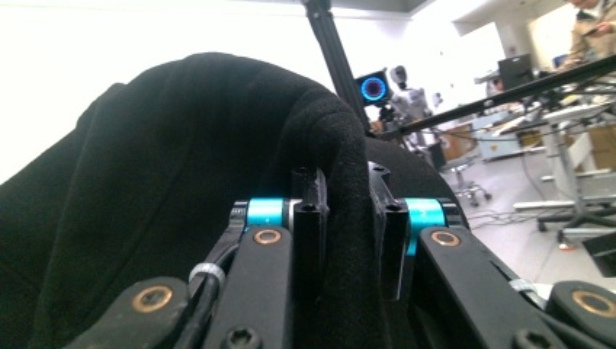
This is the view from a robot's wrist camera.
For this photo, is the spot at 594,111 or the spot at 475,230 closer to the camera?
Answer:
spot at 594,111
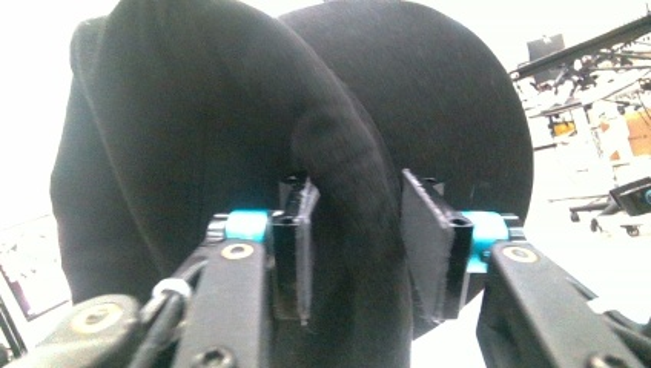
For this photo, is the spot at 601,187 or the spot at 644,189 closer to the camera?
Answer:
spot at 644,189
